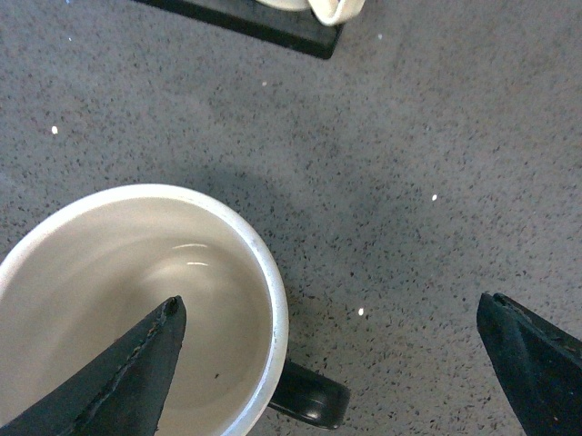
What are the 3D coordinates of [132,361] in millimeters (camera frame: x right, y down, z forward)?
(-33, 29, 74)

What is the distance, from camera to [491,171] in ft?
0.81

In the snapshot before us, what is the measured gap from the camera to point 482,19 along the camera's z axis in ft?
0.98

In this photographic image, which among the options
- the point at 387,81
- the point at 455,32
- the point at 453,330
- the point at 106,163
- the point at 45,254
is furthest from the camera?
the point at 455,32

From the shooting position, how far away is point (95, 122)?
0.785ft

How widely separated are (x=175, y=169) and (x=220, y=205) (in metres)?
0.11

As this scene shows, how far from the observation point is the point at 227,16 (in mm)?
269

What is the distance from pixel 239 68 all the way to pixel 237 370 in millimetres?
204

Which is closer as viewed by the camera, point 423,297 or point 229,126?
point 423,297

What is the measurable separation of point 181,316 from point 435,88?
0.25 m

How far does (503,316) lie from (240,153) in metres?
0.19

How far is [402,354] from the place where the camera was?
0.669 ft

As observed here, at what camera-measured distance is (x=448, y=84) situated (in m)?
0.27

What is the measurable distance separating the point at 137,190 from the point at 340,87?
181 mm

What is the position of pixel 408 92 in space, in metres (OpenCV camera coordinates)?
(0.086, -0.096, 0.266)

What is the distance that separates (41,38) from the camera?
25.9 cm

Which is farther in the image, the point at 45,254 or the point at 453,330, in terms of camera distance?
the point at 453,330

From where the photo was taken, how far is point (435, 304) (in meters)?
0.21

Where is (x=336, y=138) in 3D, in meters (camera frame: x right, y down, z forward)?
(0.030, -0.058, 0.248)

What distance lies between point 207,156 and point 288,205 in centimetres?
6.3

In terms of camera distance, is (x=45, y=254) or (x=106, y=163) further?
(x=106, y=163)

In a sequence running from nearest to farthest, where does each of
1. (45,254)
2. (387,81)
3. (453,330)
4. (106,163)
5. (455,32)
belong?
(45,254)
(453,330)
(106,163)
(387,81)
(455,32)

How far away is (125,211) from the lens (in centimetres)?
13.9
